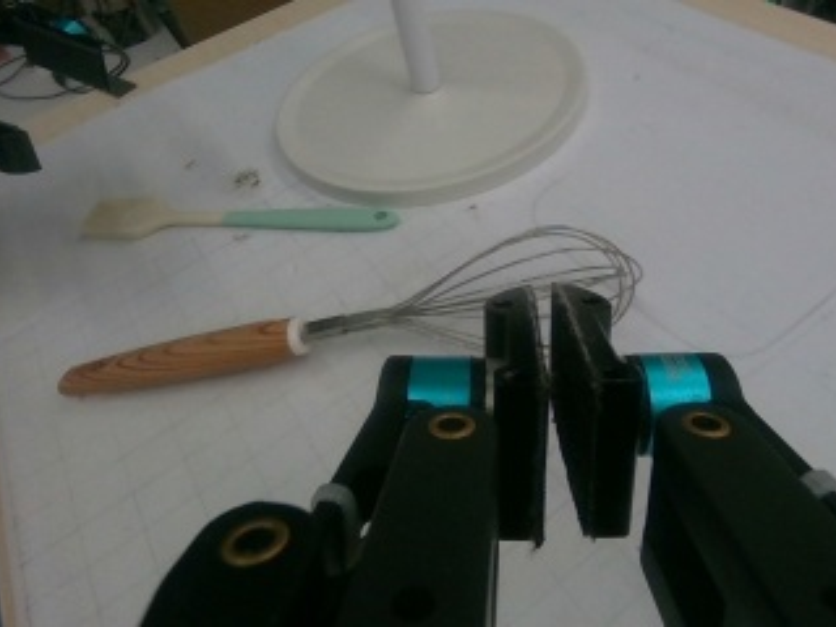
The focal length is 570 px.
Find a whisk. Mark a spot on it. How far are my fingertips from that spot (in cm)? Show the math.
Where the fingertips would meet: at (529, 344), depth ~ 11.2 cm
Whisk: at (549, 254), depth ~ 28.8 cm
Forward = object depth - fingertip depth = 28.8 - 11.2 = 17.6 cm
Right of the fingertips ~ 2.4 cm
Down from the fingertips ~ -3.5 cm
Straight-line distance = sqrt(forward**2 + right**2 + down**2) = sqrt(17.6**2 + 2.4**2 + (-3.5)**2) = 18.1 cm
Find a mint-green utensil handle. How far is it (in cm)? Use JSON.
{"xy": [351, 218], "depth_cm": 31.9}
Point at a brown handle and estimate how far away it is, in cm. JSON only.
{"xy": [246, 346], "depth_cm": 25.3}
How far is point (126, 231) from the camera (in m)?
0.34
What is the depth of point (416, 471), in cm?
6.0
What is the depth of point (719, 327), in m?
0.25
